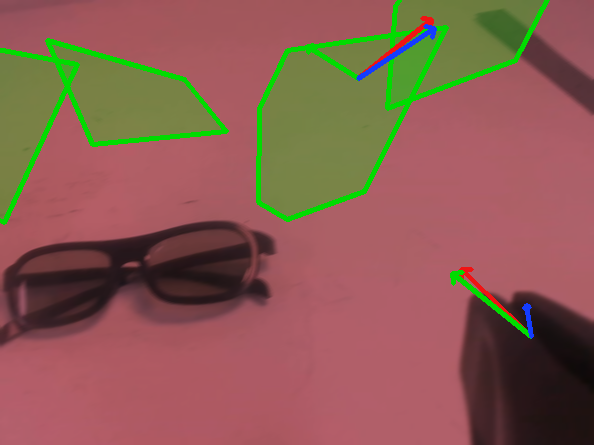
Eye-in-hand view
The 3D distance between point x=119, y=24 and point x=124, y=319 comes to 416 millimeters.
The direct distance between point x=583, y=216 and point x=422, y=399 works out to 166 millimeters.
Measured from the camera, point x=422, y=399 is 250 millimeters away.
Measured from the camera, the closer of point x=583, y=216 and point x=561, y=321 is point x=561, y=321.
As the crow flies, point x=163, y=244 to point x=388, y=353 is 134 millimeters.
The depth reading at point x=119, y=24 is 600 millimeters.
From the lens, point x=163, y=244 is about 309 millimeters away.
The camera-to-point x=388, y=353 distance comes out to 269 millimeters.
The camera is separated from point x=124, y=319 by 294 millimeters.
